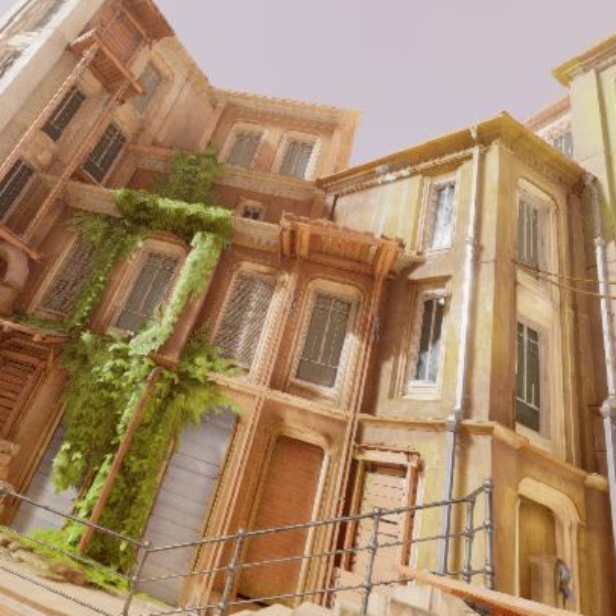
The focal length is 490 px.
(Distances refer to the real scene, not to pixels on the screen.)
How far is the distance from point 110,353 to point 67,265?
12.1 ft

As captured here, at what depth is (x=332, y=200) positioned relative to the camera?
17.0 metres

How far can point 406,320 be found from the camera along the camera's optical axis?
515 inches

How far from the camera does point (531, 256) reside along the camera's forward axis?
1386cm

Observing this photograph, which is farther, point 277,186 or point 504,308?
point 277,186

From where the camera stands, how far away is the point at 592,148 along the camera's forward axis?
15468mm

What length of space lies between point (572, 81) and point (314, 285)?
1191cm

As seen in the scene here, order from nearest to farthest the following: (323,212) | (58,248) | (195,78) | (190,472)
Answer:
(190,472) < (58,248) < (323,212) < (195,78)

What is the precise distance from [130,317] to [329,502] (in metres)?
6.97

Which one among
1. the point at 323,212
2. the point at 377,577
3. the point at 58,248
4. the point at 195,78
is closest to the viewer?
the point at 377,577

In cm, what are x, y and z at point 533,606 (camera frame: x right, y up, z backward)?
(136, -182, -359)

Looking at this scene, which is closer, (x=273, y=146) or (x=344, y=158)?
(x=273, y=146)

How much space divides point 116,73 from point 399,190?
428 inches

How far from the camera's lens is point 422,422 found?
435 inches

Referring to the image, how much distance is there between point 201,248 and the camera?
1344 centimetres

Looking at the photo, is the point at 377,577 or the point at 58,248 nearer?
the point at 377,577

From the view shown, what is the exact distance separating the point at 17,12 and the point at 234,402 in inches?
660

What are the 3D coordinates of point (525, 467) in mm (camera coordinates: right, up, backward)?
(4065, -2944, -10616)

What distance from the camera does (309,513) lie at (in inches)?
460

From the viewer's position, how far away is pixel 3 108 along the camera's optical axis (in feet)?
43.8

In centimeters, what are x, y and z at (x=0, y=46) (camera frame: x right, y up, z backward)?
(-1111, 946, -1515)

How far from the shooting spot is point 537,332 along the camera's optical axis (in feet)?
42.8

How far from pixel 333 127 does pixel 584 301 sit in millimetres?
10896
